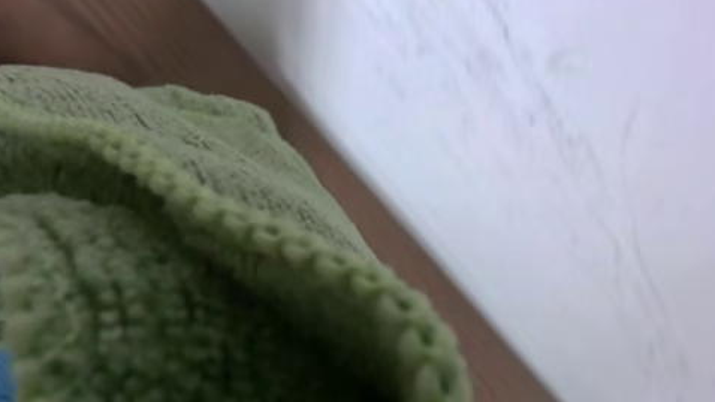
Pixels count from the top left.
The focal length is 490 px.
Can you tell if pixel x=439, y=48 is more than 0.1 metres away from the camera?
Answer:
yep
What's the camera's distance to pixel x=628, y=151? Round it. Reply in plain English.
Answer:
Relative to the camera, pixel x=628, y=151 sits at a depth of 0.32 metres.
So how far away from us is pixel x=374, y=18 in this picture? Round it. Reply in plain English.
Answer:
In this image, the depth of pixel x=374, y=18 is roughly 0.30 metres.
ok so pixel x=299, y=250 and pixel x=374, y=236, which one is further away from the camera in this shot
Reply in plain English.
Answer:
Of pixel x=299, y=250 and pixel x=374, y=236, the camera is farther from pixel x=374, y=236.
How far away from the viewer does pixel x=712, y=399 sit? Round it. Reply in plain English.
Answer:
Along the camera's viewing axis, pixel x=712, y=399 is 0.53 metres out.
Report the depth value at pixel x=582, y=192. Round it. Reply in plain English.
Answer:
From the lens, pixel x=582, y=192 is about 0.36 metres away.
